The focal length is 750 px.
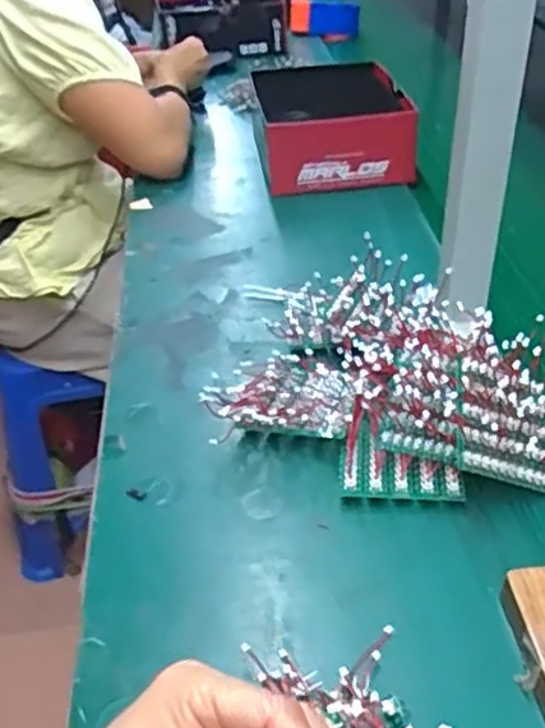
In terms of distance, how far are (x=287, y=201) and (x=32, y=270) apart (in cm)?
41.0

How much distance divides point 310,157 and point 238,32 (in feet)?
2.13

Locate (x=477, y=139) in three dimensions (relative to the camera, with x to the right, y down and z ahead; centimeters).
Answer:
(16.6, -18.0, 60.5)

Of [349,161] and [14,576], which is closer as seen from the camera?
[349,161]

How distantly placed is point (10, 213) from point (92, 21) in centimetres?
27.9

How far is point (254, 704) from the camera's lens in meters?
0.26

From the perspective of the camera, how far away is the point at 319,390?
57.0 centimetres

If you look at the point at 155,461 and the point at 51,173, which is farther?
the point at 51,173

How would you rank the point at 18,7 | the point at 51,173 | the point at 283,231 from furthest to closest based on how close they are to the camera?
1. the point at 51,173
2. the point at 18,7
3. the point at 283,231

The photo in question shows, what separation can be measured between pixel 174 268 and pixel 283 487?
36.9 cm

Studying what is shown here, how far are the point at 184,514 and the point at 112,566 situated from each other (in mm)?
63

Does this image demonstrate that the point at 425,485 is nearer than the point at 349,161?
Yes

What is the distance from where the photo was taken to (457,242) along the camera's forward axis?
2.132 ft

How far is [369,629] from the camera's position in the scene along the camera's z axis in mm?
446

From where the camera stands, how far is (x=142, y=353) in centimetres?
69.3

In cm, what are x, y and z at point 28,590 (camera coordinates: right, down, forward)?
(-43.9, 41.1, 135.6)

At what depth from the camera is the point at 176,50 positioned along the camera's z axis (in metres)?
1.17

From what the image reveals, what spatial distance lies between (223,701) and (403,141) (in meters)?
0.80

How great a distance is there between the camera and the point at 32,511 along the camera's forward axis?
1.32m

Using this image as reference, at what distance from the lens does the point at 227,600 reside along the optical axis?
46.2 cm

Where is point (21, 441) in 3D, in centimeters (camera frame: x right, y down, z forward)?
(-43.3, 13.5, 130.9)

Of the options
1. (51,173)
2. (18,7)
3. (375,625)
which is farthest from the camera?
(51,173)

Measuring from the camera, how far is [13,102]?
101.2 cm
